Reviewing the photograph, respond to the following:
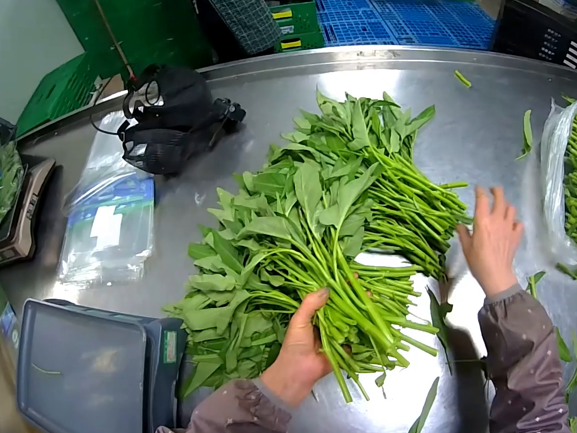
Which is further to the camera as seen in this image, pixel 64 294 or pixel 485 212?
pixel 64 294

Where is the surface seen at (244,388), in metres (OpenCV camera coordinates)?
(-0.048, 0.186, 0.285)

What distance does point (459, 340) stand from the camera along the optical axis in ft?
1.275

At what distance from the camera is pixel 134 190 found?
611mm

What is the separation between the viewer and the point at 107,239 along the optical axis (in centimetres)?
56.7

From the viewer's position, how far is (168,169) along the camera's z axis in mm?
646

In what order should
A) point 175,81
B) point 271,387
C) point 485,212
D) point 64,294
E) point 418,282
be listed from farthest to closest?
1. point 175,81
2. point 64,294
3. point 418,282
4. point 485,212
5. point 271,387

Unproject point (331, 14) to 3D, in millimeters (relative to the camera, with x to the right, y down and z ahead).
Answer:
(334, -1572, 1946)

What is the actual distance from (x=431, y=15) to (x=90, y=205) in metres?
2.638

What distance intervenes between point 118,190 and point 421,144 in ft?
2.238

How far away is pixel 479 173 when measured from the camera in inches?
20.38

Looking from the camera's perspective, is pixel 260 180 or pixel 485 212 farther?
pixel 260 180

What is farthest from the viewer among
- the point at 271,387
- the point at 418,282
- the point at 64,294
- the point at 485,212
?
the point at 64,294

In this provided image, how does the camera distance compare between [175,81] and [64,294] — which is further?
[175,81]

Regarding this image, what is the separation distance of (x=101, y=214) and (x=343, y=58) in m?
0.720

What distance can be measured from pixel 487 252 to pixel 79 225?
81.4 centimetres

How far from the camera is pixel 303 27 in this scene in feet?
4.731

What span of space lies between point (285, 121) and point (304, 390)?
1.749 ft

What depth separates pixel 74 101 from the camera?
1.105 metres

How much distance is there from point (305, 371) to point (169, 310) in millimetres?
305

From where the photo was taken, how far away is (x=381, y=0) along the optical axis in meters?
1.986

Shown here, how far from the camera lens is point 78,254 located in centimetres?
57.4

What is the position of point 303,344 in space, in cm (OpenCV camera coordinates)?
(1.6, 13.7, 30.3)
